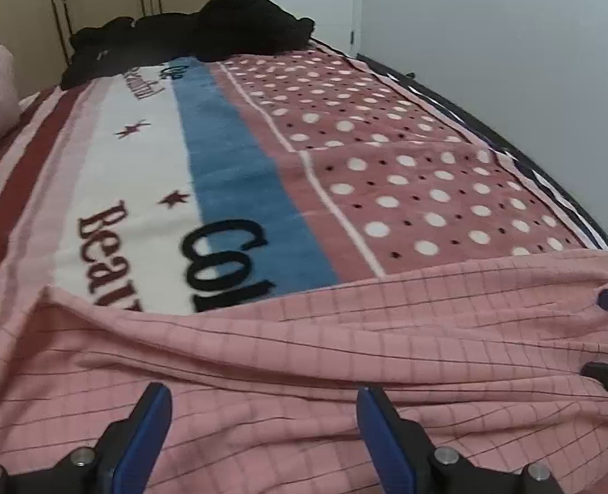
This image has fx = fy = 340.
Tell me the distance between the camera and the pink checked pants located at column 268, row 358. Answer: about 16.4 centimeters
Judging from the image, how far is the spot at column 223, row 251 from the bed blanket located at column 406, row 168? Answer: about 21.0 centimeters
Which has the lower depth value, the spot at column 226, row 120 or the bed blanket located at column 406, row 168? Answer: the bed blanket located at column 406, row 168
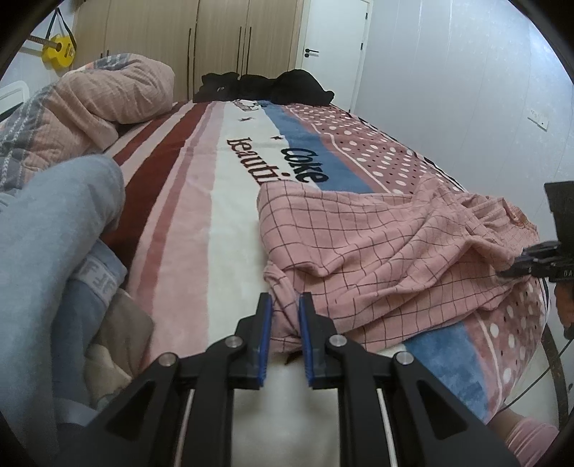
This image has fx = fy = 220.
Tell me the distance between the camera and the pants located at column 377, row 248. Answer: about 16.7 centimeters
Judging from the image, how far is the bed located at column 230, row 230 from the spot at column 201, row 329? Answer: about 10.8 centimeters
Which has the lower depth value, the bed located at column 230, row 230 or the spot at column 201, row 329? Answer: the spot at column 201, row 329
